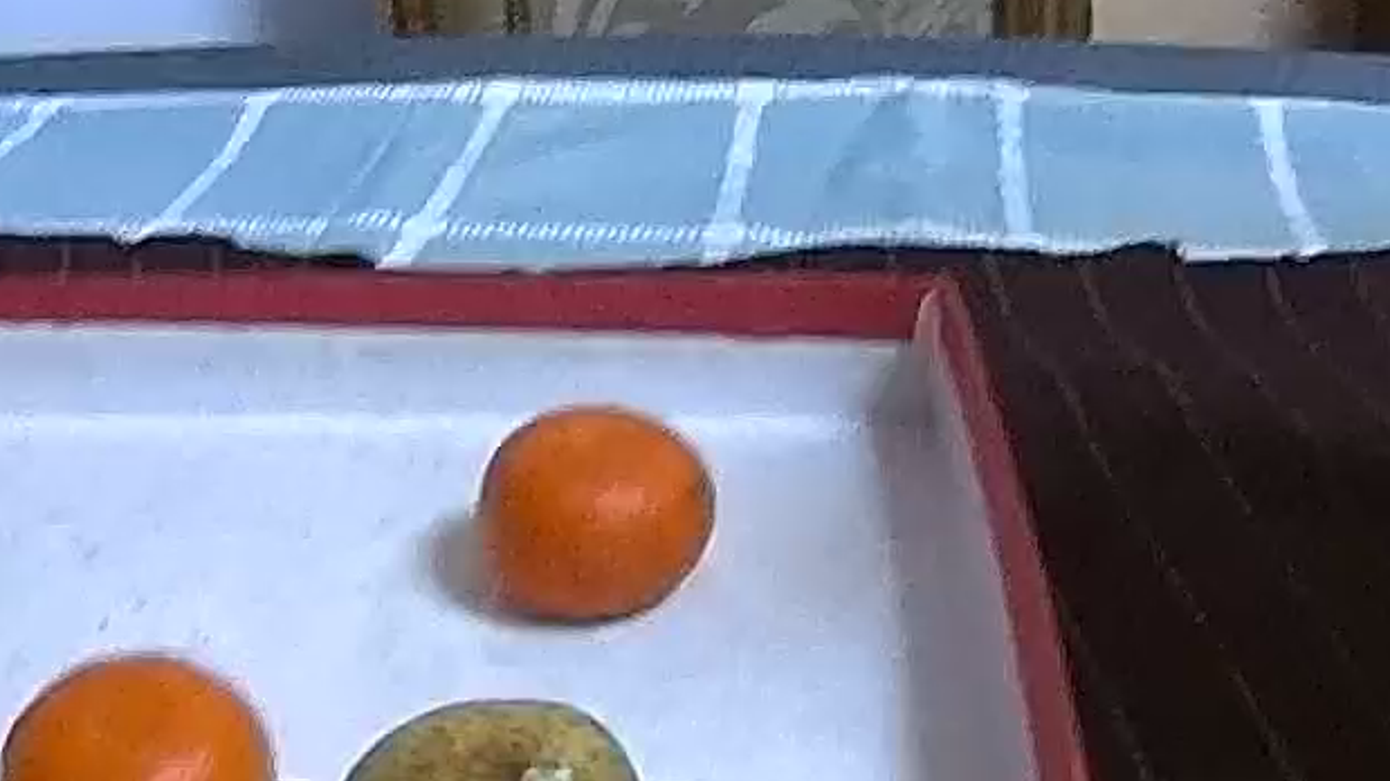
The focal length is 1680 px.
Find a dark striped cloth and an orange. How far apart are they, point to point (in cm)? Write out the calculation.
Dark striped cloth: pixel (1278, 476), depth ≈ 33.9 cm
Orange: pixel (593, 506), depth ≈ 30.2 cm
Offset in the image plane ≈ 15.5 cm
Depth offset = 33.9 - 30.2 = 3.7 cm
Straight-line distance = √(offset in the image plane² + depth offset²) = √(15.5² + 3.7²) = 15.9 cm
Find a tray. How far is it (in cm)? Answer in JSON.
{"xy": [230, 476], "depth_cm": 37.4}
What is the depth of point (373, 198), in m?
0.54
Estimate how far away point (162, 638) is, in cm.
32.2
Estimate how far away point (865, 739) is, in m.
0.28
